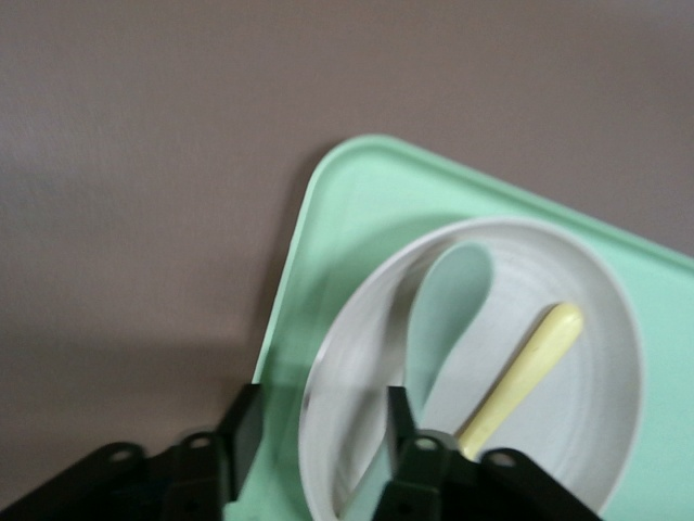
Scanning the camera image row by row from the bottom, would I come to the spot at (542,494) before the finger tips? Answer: Yes.
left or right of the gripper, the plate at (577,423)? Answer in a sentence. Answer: The plate at (577,423) lies to the gripper's right.
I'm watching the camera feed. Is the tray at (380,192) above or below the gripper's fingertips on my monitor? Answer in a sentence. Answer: The tray at (380,192) appears above the gripper's fingertips in the image.
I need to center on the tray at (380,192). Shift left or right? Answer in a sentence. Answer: In the photo, the tray at (380,192) is found to the right of the gripper.
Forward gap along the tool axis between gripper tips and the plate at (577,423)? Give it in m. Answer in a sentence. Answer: Along the gripper's pointing direction, the plate at (577,423) lies ahead of the fingertips by 0.060 m.
